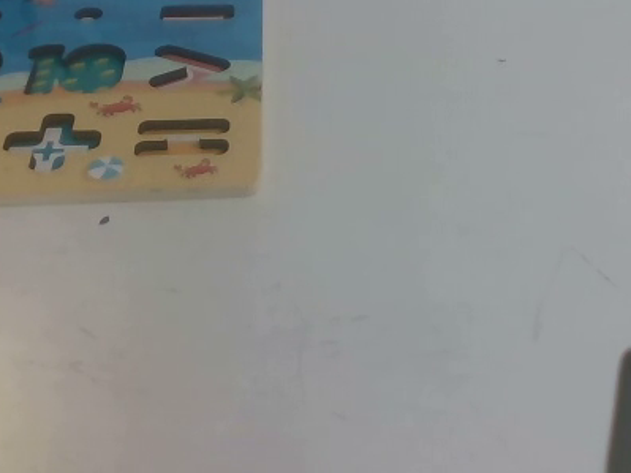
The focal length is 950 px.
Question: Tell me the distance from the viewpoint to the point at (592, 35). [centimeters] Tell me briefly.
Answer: I'd estimate 43.3 centimetres.

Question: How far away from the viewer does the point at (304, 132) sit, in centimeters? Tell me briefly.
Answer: 38.9 centimetres from the camera.

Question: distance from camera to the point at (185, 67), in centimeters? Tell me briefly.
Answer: 41.6 centimetres or so.

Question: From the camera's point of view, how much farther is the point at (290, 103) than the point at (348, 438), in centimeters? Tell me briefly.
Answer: Depth difference is 12.9 centimetres.

